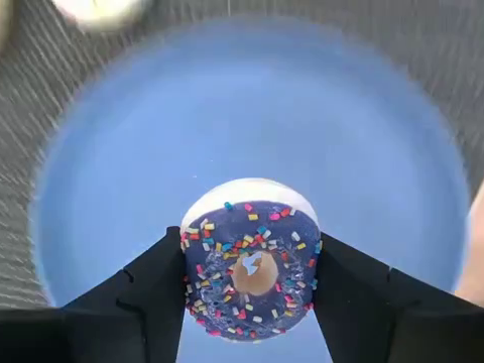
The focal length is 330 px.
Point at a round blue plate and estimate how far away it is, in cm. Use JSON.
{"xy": [251, 99], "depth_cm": 14.9}
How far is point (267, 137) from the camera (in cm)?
15.7
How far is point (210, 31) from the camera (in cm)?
14.1
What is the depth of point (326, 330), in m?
0.088
